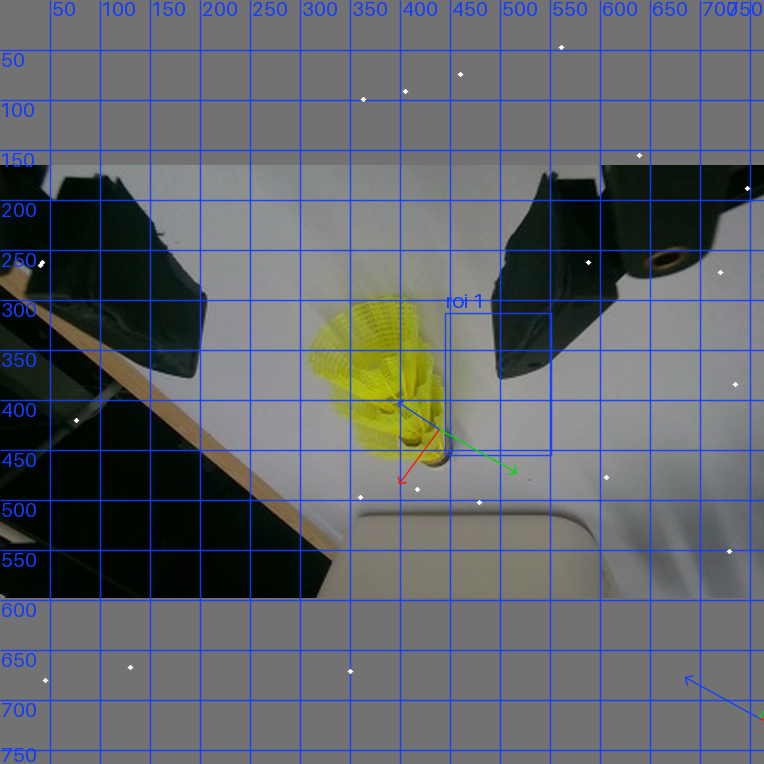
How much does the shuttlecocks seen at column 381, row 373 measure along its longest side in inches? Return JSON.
{"result_in": 4}
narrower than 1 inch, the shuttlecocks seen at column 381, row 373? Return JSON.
{"result": false}
